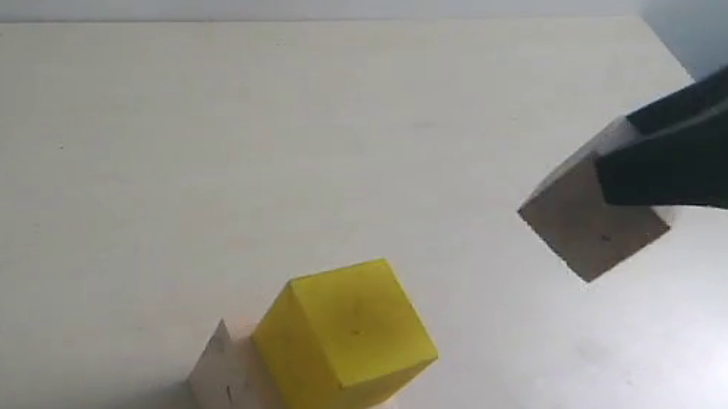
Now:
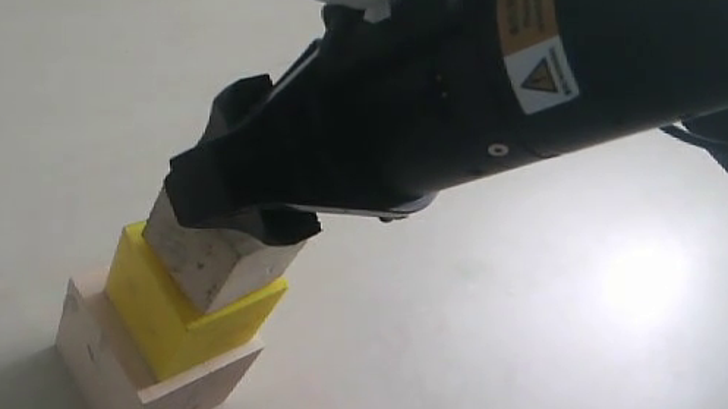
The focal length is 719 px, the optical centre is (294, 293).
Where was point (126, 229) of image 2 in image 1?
[292, 282]
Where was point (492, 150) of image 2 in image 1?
moved
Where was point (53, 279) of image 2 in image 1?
[190, 316]
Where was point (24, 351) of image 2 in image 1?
[159, 383]
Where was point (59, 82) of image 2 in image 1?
[209, 130]
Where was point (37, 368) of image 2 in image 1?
[170, 402]
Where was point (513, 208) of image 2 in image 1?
[637, 294]
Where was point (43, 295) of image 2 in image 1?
[180, 331]
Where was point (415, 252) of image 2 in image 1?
[536, 328]
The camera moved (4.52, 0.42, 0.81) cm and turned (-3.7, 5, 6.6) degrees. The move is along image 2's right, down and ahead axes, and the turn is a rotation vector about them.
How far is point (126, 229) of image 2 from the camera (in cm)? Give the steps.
Same point in image 1: (292, 282)
Lens distortion: small
Without the rotation = (292, 282) rotated by (3.7, -5, -6.6) degrees = (225, 239)
Parallax in x = 225 - 126 = 99 px
Pixels from centre = 225 - 294 = -69 px
Depth = (focal length * move right - pixels from centre * move ahead) / parallax = (719 * 4.52 - (-69) * 0.81) / 99 = (3249.88 - (-55.89)) / 99 = 3305.77 / 99 = 33.4 cm
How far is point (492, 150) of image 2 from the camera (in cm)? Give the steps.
Same point in image 1: it moved, so can't triangulate
Estimated depth ≈ 20.2 cm
